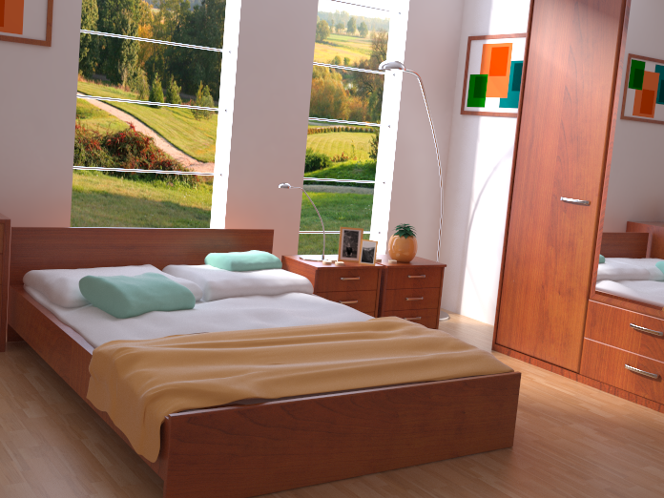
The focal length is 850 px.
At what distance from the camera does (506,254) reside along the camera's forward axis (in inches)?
185

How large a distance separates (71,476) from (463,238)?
351 centimetres

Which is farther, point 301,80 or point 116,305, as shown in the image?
point 301,80

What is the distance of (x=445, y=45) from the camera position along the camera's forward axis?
5600 mm

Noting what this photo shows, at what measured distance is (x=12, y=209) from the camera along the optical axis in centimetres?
426

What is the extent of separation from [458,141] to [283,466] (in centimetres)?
346

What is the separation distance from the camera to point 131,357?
285cm

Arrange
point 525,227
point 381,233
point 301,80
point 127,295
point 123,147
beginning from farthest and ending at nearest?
point 123,147, point 381,233, point 301,80, point 525,227, point 127,295

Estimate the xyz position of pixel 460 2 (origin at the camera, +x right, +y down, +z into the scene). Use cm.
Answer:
(86, -165, 561)

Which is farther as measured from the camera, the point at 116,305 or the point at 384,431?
the point at 116,305

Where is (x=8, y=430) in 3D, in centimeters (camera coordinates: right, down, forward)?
(-114, 64, 302)

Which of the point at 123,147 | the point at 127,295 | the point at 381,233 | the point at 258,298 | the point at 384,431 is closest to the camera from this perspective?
the point at 384,431

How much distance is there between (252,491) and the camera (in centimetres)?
265

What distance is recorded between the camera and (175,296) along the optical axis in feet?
12.1

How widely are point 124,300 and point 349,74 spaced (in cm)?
425

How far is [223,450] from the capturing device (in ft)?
8.42

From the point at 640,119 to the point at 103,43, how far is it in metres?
4.16

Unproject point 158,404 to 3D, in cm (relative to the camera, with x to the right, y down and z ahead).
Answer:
(-52, 46, 255)

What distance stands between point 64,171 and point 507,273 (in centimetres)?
243

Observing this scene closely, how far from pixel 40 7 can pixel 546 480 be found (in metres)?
3.20

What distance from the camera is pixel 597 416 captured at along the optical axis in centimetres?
375

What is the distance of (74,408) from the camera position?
3.29m
